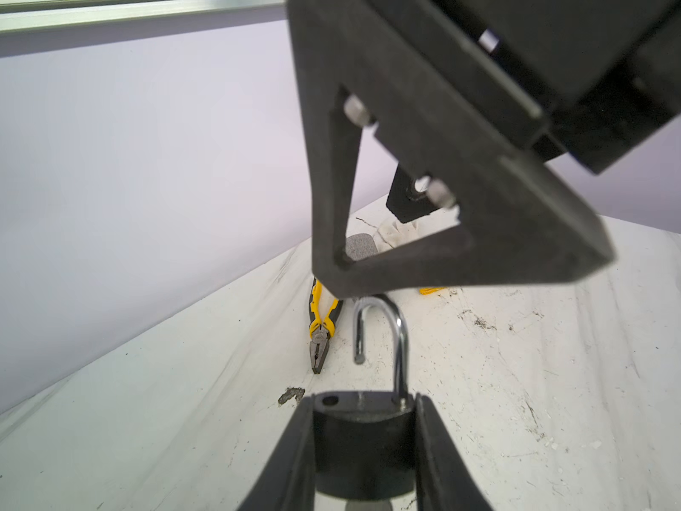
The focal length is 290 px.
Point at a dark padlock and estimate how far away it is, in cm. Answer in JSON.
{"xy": [364, 423], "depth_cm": 8.3}
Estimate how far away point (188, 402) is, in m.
0.354
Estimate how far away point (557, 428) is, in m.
0.274
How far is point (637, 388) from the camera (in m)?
0.291
